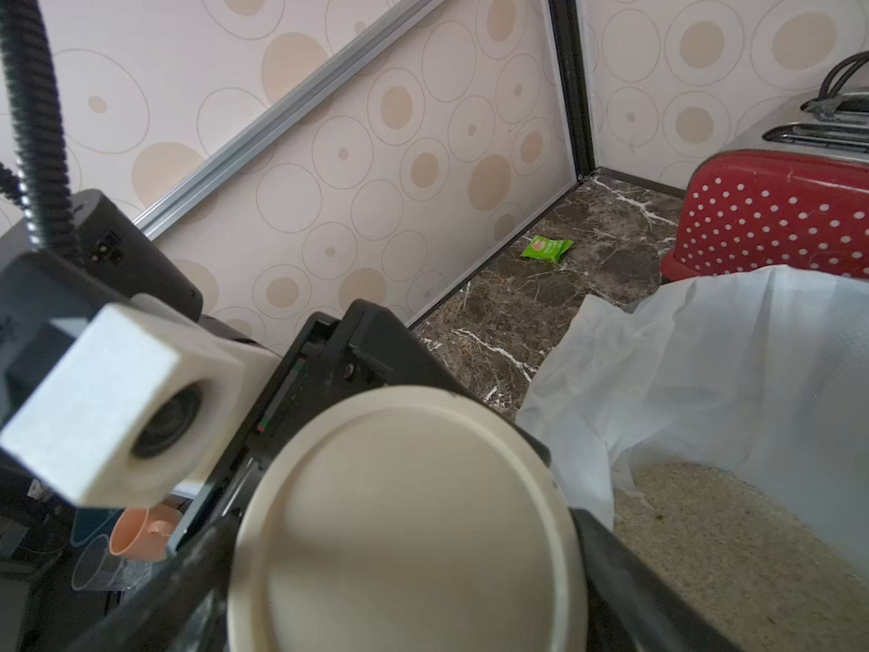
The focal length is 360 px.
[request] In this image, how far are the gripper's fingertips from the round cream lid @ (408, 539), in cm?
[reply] About 1.3 centimetres.
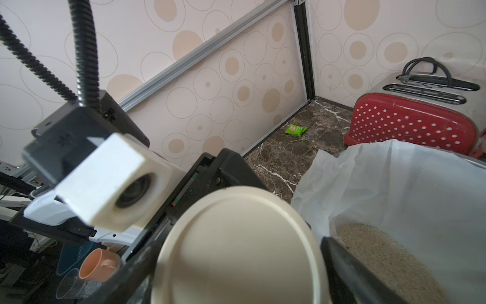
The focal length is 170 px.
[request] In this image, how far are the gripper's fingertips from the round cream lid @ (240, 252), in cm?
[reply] About 1.7 centimetres.
